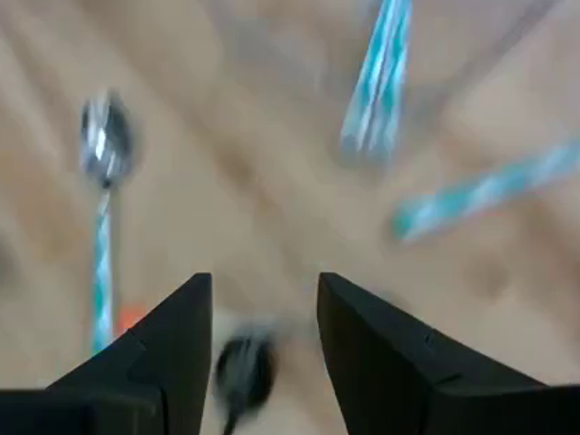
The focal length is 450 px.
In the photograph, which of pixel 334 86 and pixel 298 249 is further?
pixel 334 86

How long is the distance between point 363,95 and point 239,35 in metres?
0.103

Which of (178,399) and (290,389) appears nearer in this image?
(178,399)

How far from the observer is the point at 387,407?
75 mm

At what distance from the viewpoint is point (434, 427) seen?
63 millimetres

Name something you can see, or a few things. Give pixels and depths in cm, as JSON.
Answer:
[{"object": "dark-bowled spoon", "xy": [242, 375], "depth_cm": 25.5}]

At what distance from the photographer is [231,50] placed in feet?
1.050

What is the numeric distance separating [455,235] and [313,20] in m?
0.174

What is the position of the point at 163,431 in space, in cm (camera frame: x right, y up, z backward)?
(-1.5, -2.6, -5.3)

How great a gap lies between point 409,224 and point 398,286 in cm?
3.7

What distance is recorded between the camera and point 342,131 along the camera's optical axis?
0.968ft

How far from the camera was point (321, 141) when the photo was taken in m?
0.295

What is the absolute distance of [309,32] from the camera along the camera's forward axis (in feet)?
1.041

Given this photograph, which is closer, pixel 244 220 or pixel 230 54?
pixel 244 220

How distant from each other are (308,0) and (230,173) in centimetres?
13.8

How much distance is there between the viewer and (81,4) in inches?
13.65

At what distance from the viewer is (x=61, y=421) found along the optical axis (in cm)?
3.1

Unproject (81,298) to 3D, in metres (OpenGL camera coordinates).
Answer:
(-0.137, -0.053, -0.282)
